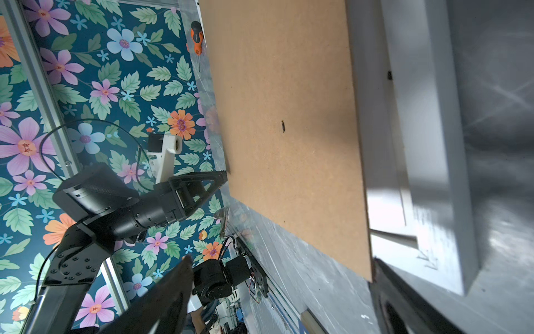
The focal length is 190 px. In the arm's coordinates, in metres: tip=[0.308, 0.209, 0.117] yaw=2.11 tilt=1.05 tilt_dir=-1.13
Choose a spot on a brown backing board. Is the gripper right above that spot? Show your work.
Brown backing board: pixel (279, 51)
Where the gripper would land: (334, 237)
Error right in the image ≈ -0.065 m
Error up in the image ≈ 0.100 m
Image right, in the arm's axes = (cos(yaw), sin(yaw)) = (cos(2.11), sin(2.11)) = (-0.513, 0.858)
Image up, in the arm's axes = (-sin(yaw), cos(yaw)) = (-0.858, -0.513)
Move = error right × image right + error up × image up = -0.065 × (-0.513, 0.858) + 0.100 × (-0.858, -0.513) = (-0.052, -0.107) m
Target = tip + move = (0.308, 0.209) + (-0.052, -0.107) = (0.256, 0.102) m
Distance to move = √((-0.052)² + (-0.107)²) = 0.119 m
Lined up (within 0.02 m)? 0.119 ≥ 0.02, so no
